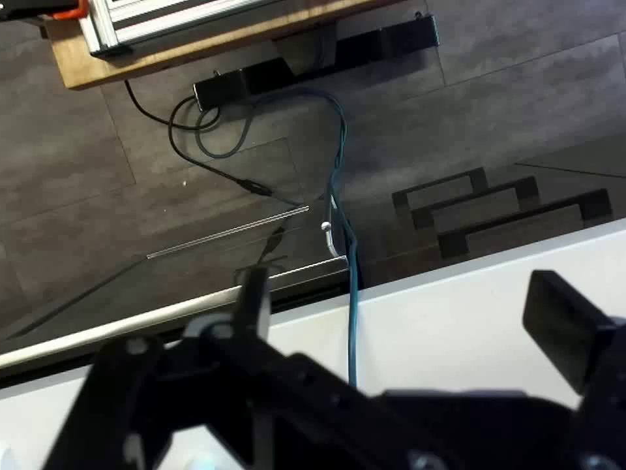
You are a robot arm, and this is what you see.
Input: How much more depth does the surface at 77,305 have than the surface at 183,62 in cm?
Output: 22.9 cm
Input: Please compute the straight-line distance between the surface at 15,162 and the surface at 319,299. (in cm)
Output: 121.9 cm
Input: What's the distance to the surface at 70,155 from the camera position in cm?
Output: 138.2 cm
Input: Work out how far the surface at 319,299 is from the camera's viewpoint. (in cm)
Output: 59.8 cm
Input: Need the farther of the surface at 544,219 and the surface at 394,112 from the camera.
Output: The surface at 394,112
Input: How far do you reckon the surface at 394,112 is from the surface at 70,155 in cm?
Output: 93.7 cm
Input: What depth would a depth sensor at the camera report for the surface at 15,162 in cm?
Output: 139.2 cm
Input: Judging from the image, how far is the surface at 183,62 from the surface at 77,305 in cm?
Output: 48.8 cm
